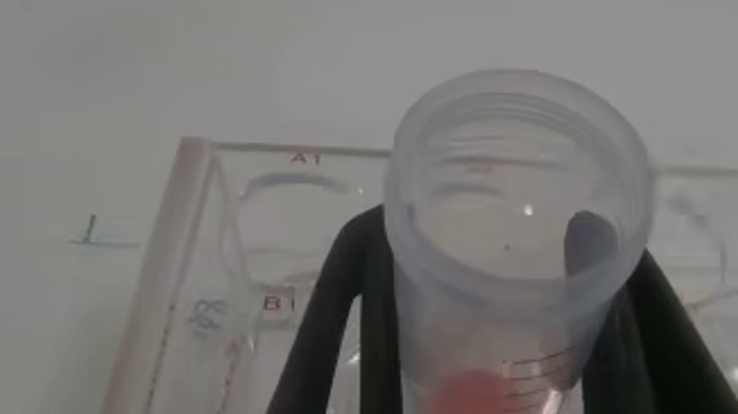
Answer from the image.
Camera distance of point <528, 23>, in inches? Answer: 12.1 inches.
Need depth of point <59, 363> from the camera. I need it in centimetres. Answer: 21.6 centimetres.
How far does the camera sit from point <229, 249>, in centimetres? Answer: 24.0 centimetres.
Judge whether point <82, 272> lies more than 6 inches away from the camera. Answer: Yes.
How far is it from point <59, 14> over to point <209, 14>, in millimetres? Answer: 61 millimetres.
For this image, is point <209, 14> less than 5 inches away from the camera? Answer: No.
